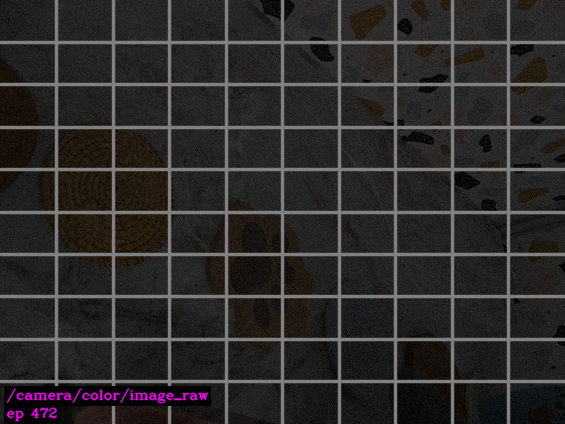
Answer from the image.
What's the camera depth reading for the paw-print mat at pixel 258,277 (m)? Approximately 0.386 m.
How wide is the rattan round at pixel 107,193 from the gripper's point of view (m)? Approximately 0.104 m.
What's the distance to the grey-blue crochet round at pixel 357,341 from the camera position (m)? Estimated at 0.441 m.
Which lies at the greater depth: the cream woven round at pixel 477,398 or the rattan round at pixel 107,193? The cream woven round is further away.
